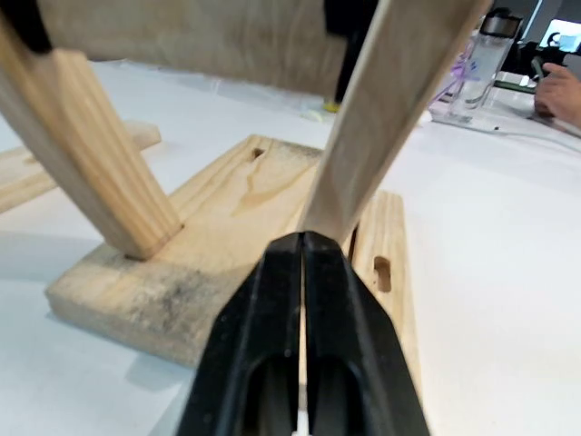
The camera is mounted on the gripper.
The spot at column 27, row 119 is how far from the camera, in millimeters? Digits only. 104
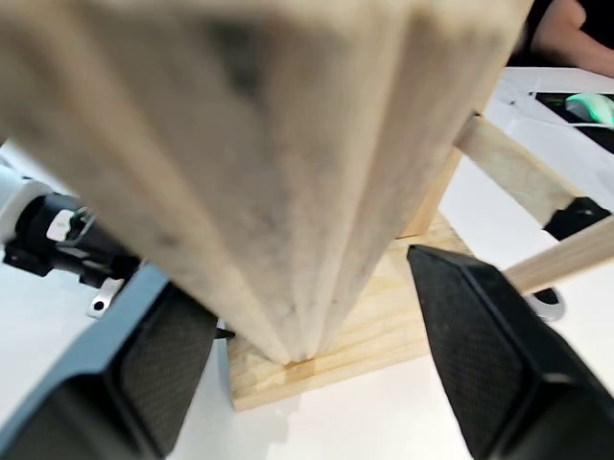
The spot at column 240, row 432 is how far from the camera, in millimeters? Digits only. 203
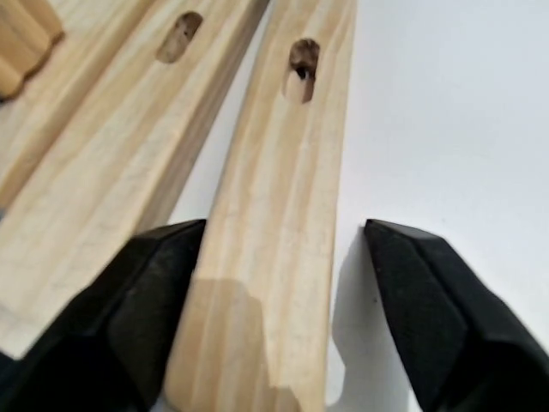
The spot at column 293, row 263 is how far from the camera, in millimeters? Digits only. 75
